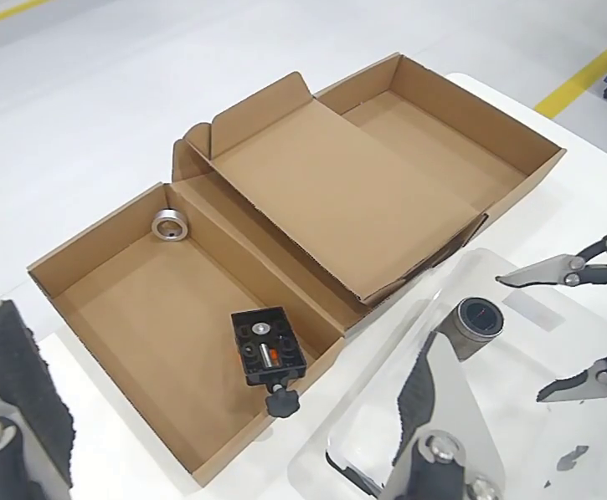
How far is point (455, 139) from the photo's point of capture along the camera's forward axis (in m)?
0.751

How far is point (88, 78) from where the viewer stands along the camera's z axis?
1.732 m

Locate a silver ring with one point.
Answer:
(171, 225)

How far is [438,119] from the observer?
2.547 ft

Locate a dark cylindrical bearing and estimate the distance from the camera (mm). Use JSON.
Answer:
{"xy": [477, 320], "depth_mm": 464}

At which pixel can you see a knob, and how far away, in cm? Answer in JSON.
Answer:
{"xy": [282, 401], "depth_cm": 35.6}

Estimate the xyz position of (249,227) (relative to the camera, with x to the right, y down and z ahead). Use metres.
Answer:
(-0.066, -0.029, 0.506)

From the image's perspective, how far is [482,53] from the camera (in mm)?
2212

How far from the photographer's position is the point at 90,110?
1.610 meters

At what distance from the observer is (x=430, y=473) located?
0.082m

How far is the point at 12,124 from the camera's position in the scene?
1510 mm

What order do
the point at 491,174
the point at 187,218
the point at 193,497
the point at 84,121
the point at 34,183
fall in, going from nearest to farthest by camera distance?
the point at 193,497, the point at 187,218, the point at 491,174, the point at 34,183, the point at 84,121

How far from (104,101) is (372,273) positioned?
161.2 cm

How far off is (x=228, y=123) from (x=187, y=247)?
0.178m

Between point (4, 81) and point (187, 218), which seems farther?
point (4, 81)

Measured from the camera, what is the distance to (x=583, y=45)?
242.6 centimetres

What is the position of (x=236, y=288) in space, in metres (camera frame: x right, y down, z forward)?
(-0.085, 0.048, 0.515)

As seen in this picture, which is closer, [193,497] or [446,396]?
[446,396]

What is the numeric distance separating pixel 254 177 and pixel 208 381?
283 millimetres

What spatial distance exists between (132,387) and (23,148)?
147.2 cm
